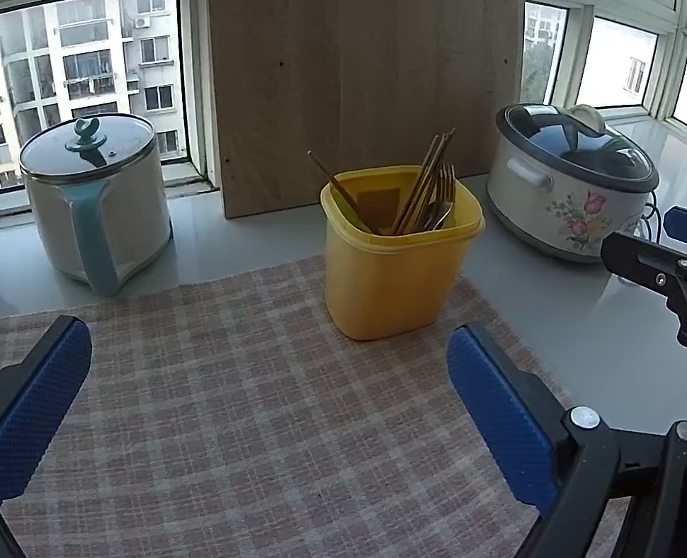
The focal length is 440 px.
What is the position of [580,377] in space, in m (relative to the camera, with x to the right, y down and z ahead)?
(0.270, 0.121, 0.435)

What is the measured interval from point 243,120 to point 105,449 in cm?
41.9

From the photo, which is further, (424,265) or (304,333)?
(304,333)

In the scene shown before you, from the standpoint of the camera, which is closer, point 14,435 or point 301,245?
point 14,435

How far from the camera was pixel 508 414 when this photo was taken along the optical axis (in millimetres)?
90

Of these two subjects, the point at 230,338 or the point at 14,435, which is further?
the point at 230,338

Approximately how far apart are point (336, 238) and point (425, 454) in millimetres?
211

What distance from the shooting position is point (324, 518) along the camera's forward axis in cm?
31.0

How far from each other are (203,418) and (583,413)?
1.121 feet

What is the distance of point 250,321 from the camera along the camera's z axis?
453mm

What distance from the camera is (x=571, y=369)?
0.444 m

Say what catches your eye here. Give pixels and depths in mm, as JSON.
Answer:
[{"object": "metal fork", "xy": [445, 195], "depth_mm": 444}, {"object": "wooden board", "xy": [363, 57], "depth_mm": 545}, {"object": "flowered rice cooker", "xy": [572, 195], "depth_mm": 502}, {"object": "yellow plastic container", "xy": [395, 270], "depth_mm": 375}, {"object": "pink checked cloth", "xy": [236, 433], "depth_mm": 357}]

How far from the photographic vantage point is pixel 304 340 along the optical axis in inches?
17.46

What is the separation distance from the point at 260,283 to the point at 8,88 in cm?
46.1

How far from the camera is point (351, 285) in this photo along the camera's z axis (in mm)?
400

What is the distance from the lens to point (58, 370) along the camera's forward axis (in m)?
0.086

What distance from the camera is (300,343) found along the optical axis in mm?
441

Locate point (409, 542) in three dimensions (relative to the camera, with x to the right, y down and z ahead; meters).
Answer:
(0.061, 0.211, 0.300)
